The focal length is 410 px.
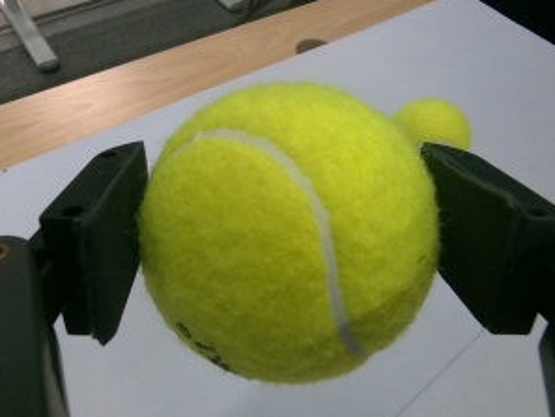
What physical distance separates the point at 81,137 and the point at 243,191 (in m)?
0.34

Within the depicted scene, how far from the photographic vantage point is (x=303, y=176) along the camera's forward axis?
7.6cm

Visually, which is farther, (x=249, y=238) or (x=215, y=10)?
(x=215, y=10)

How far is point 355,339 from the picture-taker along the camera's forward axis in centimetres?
8.4

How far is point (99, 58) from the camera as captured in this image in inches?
57.20

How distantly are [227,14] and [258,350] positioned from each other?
1876 millimetres

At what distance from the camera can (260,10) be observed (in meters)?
1.76

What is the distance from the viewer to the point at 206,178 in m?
0.08

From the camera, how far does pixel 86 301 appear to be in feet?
0.26

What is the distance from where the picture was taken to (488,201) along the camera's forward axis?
87mm

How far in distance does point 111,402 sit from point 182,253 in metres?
0.19

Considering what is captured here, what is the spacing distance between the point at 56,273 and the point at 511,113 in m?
0.46

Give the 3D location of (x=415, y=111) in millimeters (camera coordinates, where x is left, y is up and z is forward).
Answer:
(-105, 74, 314)

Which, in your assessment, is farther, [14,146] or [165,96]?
[165,96]

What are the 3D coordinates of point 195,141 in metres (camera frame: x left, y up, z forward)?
(0.017, 0.014, 0.084)

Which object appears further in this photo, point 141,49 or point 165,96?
point 141,49

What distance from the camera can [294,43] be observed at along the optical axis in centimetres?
48.8

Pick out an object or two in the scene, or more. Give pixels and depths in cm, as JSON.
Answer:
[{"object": "held ball", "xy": [290, 232], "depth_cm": 7.6}]
